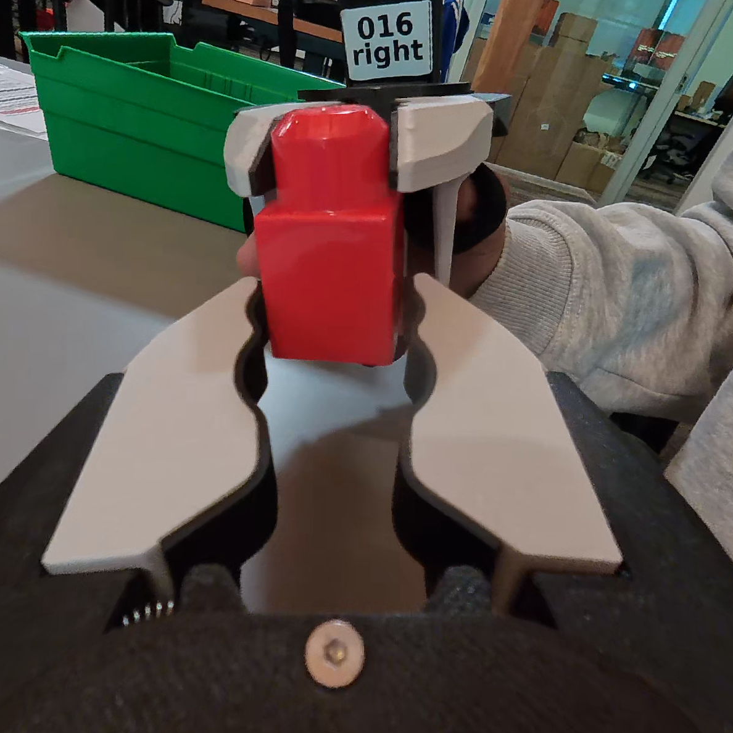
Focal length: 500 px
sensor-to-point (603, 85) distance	467.4 cm
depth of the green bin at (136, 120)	34.4 cm
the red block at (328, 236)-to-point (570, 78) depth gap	400.7 cm
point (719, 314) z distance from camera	29.5 cm
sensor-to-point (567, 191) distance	414.3 cm
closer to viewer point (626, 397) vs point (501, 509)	Point (501, 509)
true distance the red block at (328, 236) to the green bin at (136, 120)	32.7 cm
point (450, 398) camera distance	8.8 cm
